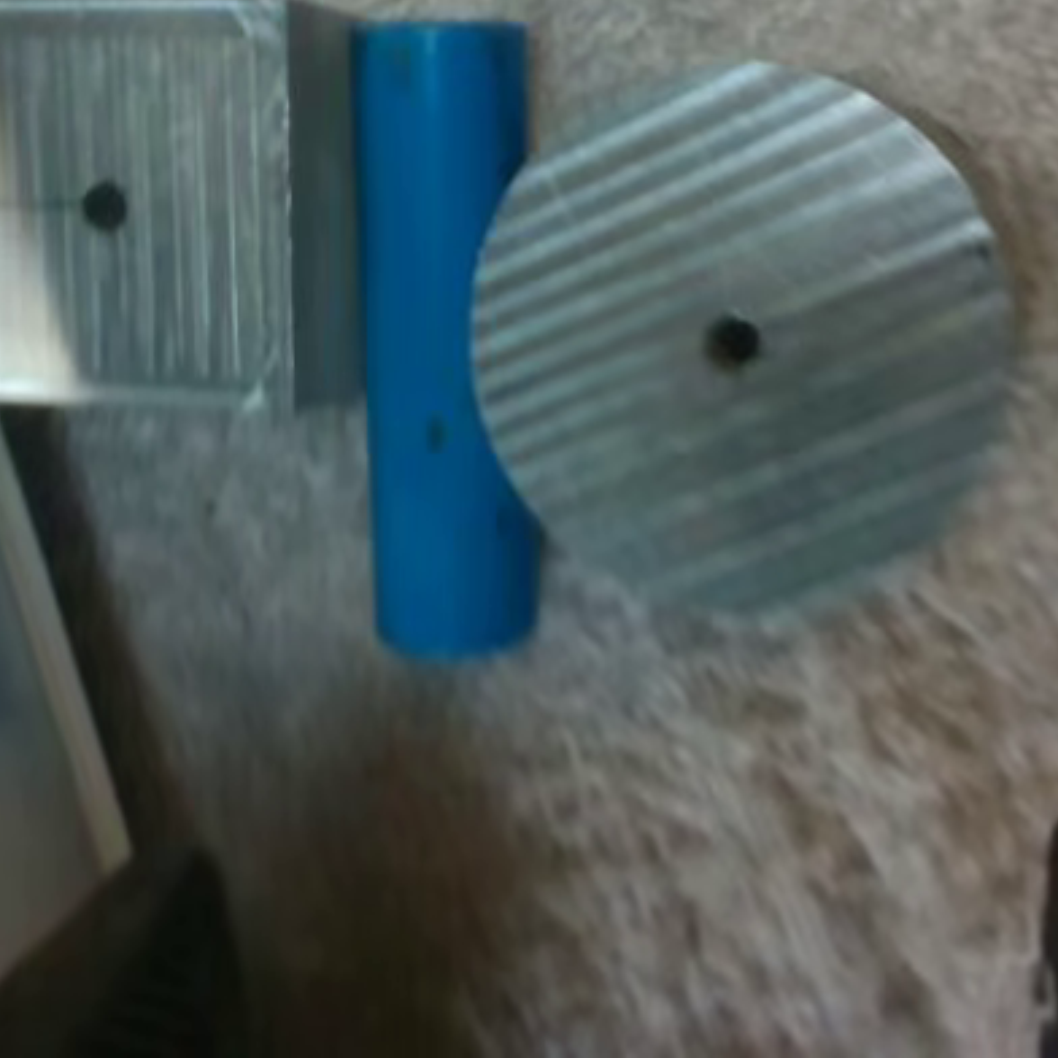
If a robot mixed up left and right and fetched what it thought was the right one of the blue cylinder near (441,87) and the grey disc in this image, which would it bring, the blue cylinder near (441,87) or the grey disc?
The blue cylinder.
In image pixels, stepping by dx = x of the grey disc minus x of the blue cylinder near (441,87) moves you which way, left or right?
Right.
